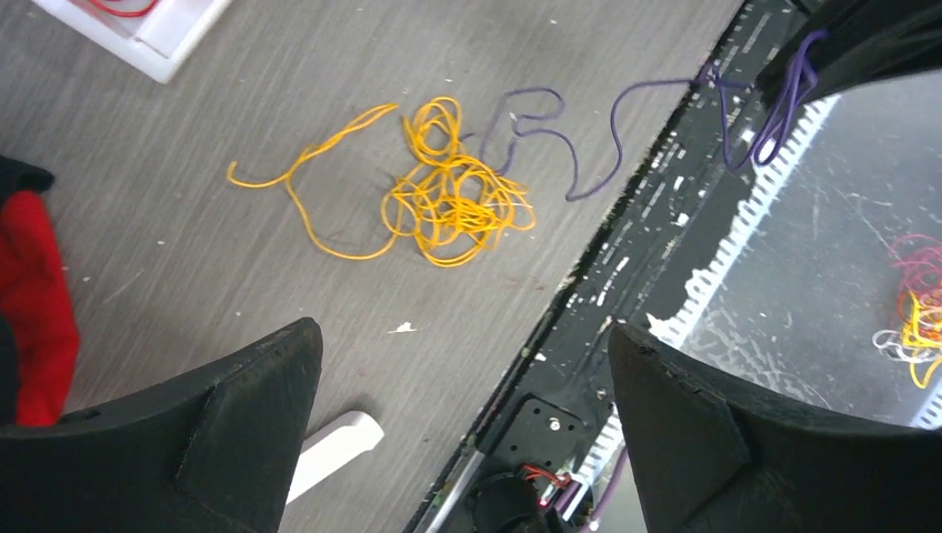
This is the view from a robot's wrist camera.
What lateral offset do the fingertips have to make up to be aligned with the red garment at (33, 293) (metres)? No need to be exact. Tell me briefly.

That's 0.29m left.

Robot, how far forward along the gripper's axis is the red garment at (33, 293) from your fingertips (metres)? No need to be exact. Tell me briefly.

Something like 0.11m.

